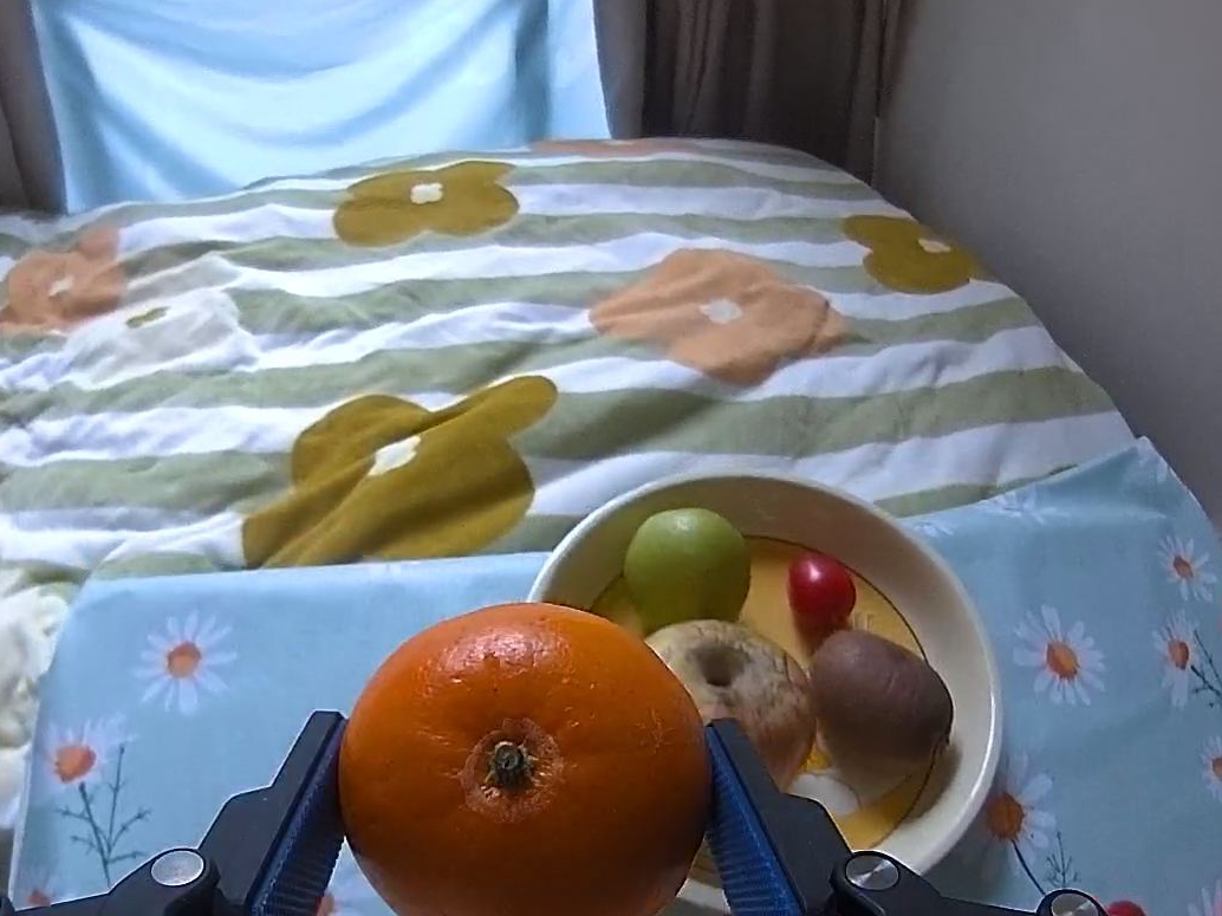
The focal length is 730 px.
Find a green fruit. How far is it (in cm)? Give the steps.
Location: (687, 558)
Opposite edges: (624, 576), (750, 556)
Apparent size = √((750 - 624)² + (576 - 556)²) = 128 px
Physical size ≈ 5.1 cm
Depth = focal length · physical size / apparent size = 730 · 5.1 / 128 = 29.1 cm
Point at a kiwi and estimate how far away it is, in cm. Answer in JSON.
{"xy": [884, 707], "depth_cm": 24.3}
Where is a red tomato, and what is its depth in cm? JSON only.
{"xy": [818, 579], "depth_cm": 29.2}
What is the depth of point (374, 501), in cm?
59.4
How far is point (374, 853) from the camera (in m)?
0.093
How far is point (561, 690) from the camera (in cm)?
9.4
